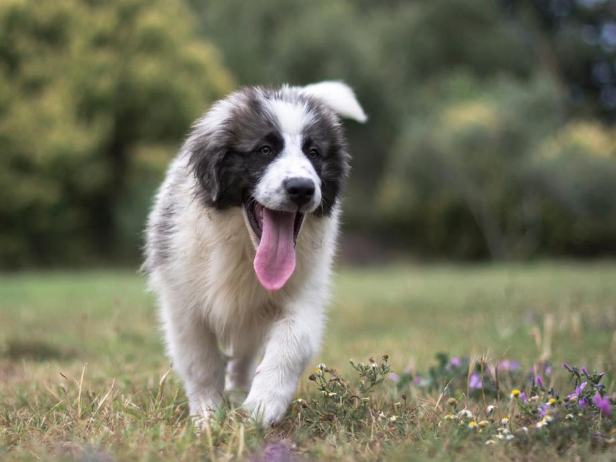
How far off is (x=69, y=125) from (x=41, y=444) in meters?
18.8

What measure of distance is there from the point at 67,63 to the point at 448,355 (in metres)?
19.2

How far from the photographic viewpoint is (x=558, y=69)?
122ft

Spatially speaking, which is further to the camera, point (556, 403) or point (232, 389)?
point (232, 389)

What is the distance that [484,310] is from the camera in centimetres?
860

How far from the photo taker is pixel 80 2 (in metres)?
22.2

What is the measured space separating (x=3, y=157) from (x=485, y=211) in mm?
15659

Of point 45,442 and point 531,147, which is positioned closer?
point 45,442

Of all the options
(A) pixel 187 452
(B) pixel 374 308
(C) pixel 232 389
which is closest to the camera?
(A) pixel 187 452

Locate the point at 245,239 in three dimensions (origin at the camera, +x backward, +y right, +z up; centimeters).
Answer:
(-368, -32, -4)

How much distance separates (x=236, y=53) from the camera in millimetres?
28918

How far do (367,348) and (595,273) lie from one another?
12268mm

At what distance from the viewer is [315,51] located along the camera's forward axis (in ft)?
90.8

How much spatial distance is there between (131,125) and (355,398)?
21.4m

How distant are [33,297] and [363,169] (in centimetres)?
2182

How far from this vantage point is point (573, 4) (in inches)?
1454

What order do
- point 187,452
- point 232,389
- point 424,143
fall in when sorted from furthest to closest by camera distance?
point 424,143 > point 232,389 > point 187,452

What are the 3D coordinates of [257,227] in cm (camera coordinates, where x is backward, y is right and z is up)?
(-361, -26, 2)

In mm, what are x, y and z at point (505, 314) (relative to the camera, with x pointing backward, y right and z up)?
(-7909, 2224, -943)

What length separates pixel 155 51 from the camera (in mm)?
23096

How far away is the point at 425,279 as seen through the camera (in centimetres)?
1571

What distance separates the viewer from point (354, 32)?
94.4ft

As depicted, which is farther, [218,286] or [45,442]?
[218,286]
